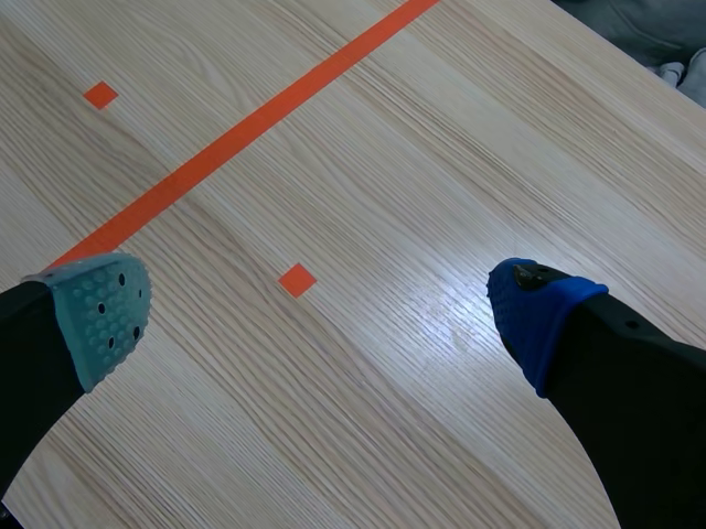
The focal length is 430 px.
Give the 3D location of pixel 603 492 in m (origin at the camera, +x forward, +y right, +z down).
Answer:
(0.282, 0.162, 0.153)

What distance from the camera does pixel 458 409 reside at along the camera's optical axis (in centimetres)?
29.0

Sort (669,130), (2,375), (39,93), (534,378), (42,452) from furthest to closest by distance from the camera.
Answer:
(669,130) > (39,93) > (42,452) > (534,378) > (2,375)

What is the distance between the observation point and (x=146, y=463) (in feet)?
0.841

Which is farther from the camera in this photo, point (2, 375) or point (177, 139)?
point (177, 139)

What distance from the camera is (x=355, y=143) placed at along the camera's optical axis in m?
0.351

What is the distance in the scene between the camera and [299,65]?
0.371 m

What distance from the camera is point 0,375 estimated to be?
6.8 centimetres

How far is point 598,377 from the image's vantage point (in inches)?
3.19

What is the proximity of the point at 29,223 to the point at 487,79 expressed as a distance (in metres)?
0.385

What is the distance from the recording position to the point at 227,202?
0.320m

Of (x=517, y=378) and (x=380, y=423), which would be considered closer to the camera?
(x=380, y=423)

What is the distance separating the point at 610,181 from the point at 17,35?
20.04 inches

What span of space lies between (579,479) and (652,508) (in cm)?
25.8

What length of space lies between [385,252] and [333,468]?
15.1cm

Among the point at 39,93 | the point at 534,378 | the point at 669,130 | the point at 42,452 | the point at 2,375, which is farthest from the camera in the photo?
the point at 669,130

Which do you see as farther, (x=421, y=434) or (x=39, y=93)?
(x=39, y=93)

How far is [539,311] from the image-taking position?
0.312ft

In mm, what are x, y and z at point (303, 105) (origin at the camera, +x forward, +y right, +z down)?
(357, -47, -130)

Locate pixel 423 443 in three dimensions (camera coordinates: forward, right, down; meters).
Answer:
(0.280, 0.041, 0.118)

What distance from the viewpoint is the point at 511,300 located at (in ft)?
0.346

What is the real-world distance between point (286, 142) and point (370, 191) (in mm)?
78

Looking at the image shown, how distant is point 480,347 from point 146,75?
0.340 meters
